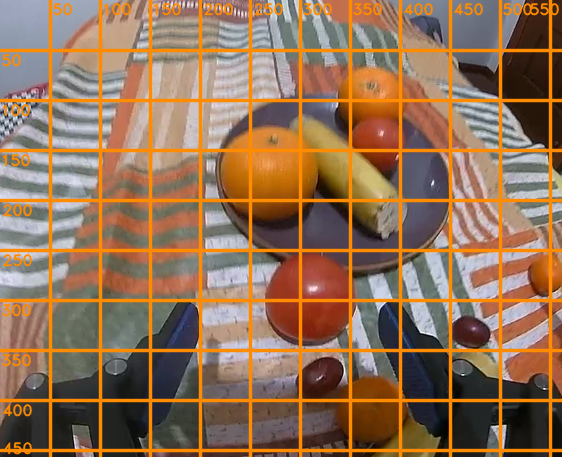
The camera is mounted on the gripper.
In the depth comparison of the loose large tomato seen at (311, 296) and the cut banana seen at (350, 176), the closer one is the loose large tomato.
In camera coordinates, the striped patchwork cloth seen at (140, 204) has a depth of 22.7 centimetres.
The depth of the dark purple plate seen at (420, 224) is 21.4 centimetres.
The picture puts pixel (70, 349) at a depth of 14.2 centimetres.
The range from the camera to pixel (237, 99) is 30.3 centimetres.
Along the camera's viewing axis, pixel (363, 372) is 15.9 centimetres out.
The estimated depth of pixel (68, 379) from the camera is 13.3 centimetres.
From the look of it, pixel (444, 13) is 123.7 centimetres from the camera.
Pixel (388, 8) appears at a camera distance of 49.7 centimetres.
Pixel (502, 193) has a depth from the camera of 25.6 centimetres.
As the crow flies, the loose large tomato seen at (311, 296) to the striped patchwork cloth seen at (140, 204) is 15.8 centimetres.
